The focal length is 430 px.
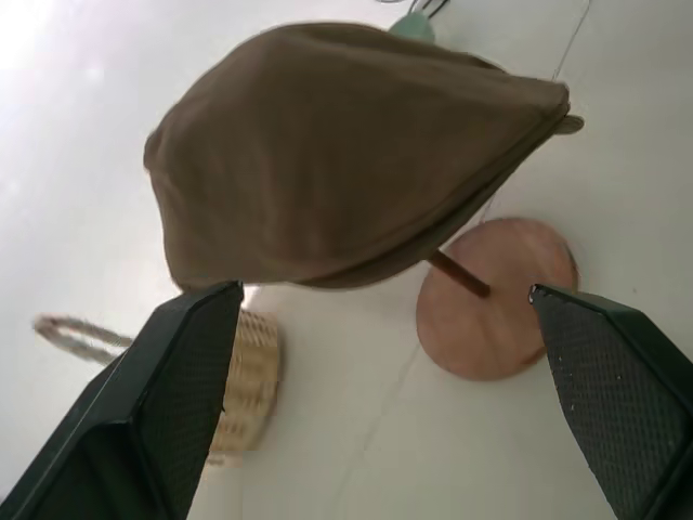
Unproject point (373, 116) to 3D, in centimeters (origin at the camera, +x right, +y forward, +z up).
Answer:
(1.0, 16.6, 5.6)

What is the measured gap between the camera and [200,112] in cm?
19.9

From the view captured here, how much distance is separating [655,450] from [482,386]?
268mm

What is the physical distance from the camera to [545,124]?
0.145m

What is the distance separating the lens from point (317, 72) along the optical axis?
17.6 centimetres

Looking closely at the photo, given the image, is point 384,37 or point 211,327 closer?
point 211,327

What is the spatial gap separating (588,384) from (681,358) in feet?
0.060

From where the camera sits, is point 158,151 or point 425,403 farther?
point 425,403

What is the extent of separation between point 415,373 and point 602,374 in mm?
305

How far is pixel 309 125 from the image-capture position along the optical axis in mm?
173

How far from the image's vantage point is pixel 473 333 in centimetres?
33.5

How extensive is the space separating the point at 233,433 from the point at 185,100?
1.329ft

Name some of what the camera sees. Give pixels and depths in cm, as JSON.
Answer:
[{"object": "thin rod", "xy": [461, 272], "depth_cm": 33.2}]

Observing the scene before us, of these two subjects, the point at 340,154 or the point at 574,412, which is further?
the point at 340,154

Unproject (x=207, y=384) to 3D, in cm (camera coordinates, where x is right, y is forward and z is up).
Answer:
(-2.6, 7.9, -2.3)

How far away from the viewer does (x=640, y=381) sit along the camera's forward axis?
0.216 feet

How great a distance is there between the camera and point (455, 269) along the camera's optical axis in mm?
328

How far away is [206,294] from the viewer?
0.285 ft
